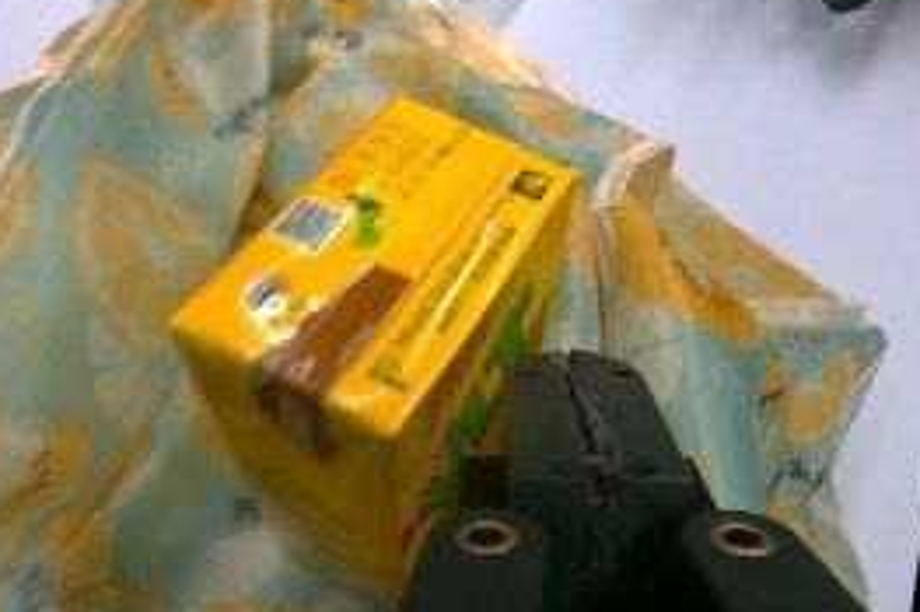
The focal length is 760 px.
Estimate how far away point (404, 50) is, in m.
0.22
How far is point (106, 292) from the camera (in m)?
0.17
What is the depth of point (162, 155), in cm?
19.9
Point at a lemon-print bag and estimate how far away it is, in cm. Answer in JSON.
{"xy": [19, 547], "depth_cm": 15.0}
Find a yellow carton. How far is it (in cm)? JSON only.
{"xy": [358, 326], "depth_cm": 11.6}
